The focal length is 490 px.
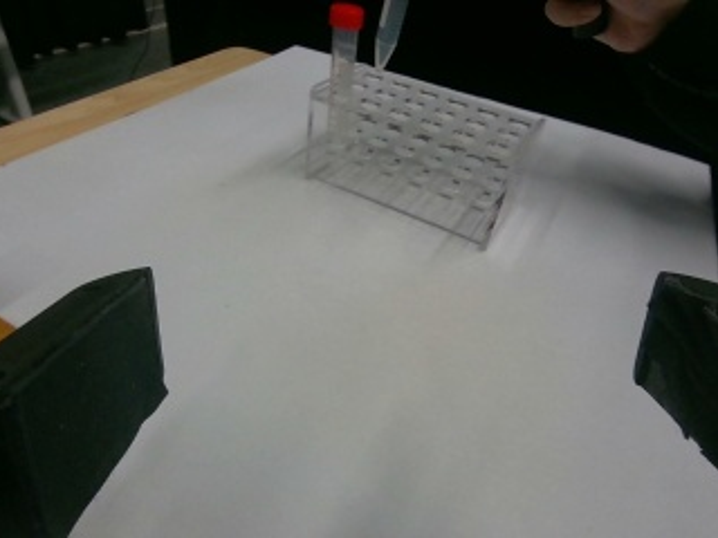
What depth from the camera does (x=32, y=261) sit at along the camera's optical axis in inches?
11.18

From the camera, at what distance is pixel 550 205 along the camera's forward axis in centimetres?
40.7

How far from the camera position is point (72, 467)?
6.4 centimetres

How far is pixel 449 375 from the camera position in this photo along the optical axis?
258 millimetres

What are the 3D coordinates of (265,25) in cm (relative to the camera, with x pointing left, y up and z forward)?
(26.1, 68.2, 135.1)

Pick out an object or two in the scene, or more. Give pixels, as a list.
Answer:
- clear rack [425, 158]

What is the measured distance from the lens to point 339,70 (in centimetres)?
33.6

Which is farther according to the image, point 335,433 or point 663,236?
point 663,236

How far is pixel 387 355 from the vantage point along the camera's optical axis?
26.3 cm

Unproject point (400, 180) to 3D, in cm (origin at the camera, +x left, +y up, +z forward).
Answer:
(-3.1, 6.6, 36.3)

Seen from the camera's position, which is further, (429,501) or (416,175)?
(416,175)

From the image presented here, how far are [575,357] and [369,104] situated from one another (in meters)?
0.217

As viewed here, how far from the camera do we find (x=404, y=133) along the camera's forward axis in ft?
1.088

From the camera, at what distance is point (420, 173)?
34.5cm

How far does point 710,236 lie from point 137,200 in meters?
0.446

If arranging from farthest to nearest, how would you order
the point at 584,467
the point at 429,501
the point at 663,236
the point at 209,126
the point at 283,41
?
the point at 283,41 > the point at 209,126 > the point at 663,236 > the point at 584,467 > the point at 429,501

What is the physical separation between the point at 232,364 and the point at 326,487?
79 mm

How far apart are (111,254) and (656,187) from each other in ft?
1.509
